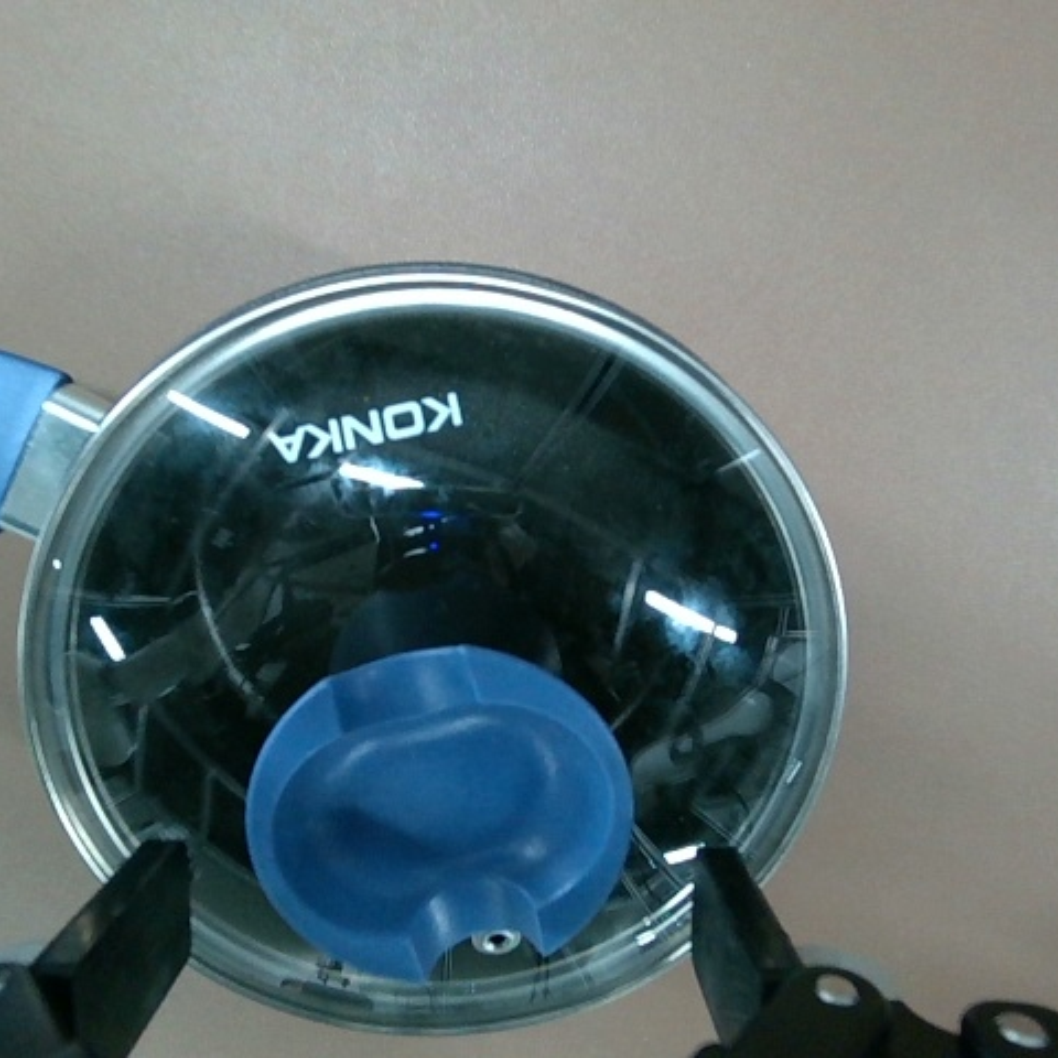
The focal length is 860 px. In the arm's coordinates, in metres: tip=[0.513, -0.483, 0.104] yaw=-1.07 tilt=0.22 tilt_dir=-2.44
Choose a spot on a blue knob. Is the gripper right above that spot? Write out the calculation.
Blue knob: at (439, 799)
Spot straight below the gripper: (444, 861)
Offset right in the picture ≈ 0.000 m
Offset up in the picture ≈ 0.027 m
Picture right, in the arm's axes = (cos(yaw), sin(yaw)) = (cos(-1.07), sin(-1.07)) = (0.480, -0.877)
Picture up, in the arm's axes = (-sin(yaw), cos(yaw)) = (0.877, 0.480)
Move = offset right × picture right + offset up × picture up = 0.000 × (0.480, -0.877) + 0.027 × (0.877, 0.480) = (0.024, 0.013) m
Target = tip + move = (0.513, -0.483) + (0.024, 0.013) = (0.537, -0.470) m
Length of the move = √(0.024² + 0.013²) = 0.027 m
Lined up (within 0.02 m)? 0.027 ≥ 0.02, so no
